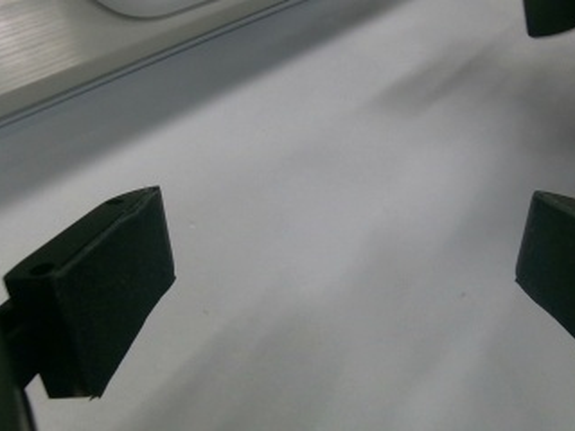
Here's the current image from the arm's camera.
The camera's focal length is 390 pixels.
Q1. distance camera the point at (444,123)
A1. 20.5 cm

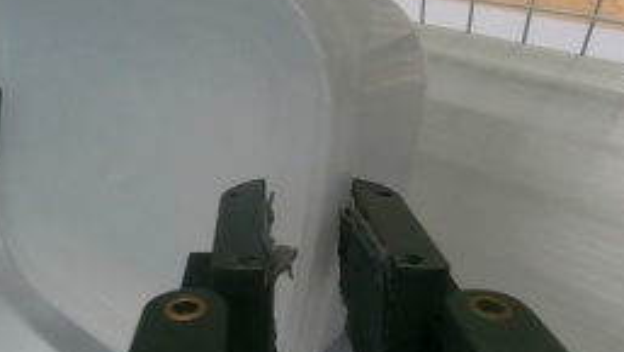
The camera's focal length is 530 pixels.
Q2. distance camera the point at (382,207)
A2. 9.3 cm

